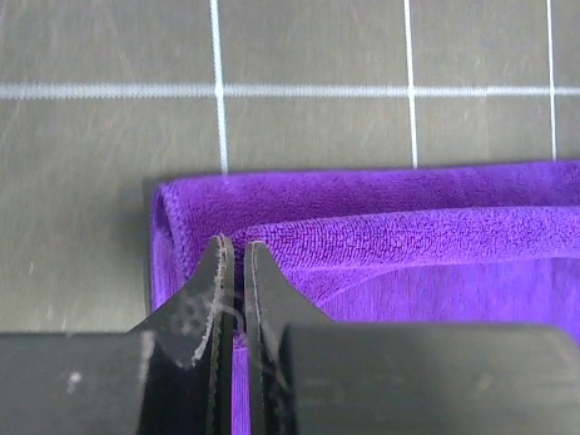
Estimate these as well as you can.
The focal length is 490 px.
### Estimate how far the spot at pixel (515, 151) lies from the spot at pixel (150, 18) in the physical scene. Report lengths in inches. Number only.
8.5

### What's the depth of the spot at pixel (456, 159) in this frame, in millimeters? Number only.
271

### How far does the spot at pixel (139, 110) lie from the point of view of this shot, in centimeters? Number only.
19.0

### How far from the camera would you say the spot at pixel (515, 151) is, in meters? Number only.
0.292

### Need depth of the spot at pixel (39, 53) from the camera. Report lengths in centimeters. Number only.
17.1

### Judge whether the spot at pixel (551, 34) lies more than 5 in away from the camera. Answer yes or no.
Yes.

